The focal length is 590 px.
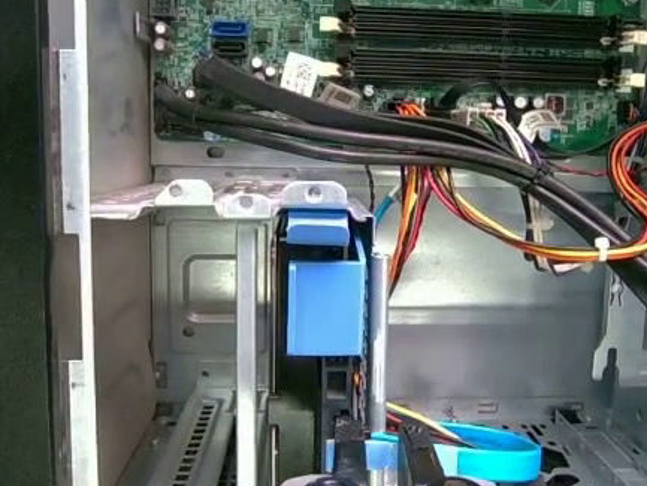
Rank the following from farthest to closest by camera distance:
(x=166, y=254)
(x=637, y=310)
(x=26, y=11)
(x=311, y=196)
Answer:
(x=166, y=254) > (x=637, y=310) > (x=311, y=196) > (x=26, y=11)

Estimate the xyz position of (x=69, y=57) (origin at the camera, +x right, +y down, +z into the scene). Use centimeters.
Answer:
(-6.0, -4.4, 14.0)

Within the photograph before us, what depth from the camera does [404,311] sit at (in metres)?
0.328

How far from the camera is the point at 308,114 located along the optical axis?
0.223 m

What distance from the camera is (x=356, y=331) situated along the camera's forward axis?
0.539ft

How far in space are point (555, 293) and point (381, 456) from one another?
0.210 metres

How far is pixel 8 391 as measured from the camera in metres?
0.146

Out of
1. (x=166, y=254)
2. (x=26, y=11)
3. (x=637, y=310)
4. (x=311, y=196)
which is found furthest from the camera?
(x=166, y=254)

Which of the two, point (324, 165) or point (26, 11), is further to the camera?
point (324, 165)

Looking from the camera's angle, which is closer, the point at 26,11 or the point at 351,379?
the point at 26,11

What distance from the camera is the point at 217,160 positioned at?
30.1cm

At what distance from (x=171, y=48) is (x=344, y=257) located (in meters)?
0.171

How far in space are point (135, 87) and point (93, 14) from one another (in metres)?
0.055

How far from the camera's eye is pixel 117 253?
25.5 cm

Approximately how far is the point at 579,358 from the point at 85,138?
0.295 meters

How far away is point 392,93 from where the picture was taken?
28.9cm

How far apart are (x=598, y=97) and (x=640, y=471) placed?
18.6 cm

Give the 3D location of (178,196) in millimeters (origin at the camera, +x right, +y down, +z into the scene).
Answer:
(-38, -12, 157)

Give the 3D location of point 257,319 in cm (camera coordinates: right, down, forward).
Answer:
(-1.8, 2.1, 17.0)

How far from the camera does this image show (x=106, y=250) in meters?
0.241

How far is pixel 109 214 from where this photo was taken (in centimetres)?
15.6

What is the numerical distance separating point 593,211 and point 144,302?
213mm
